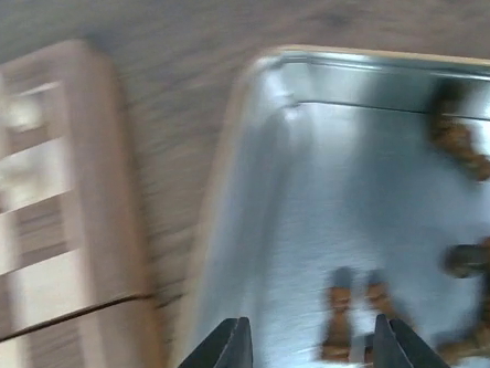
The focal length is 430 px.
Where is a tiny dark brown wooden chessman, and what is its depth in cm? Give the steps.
Location: (337, 342)
Edges: (334, 360), (342, 288)
Apparent size = √((342 - 334)² + (360 - 288)²) = 72 px
Actual size ≈ 3.0 cm
Depth = focal length × actual size / apparent size = 430 × 3.0 / 72 = 17.9 cm
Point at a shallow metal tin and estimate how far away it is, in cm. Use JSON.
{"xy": [330, 179], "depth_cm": 21.4}
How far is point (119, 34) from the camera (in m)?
0.258
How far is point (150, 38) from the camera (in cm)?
25.4
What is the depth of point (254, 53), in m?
0.241
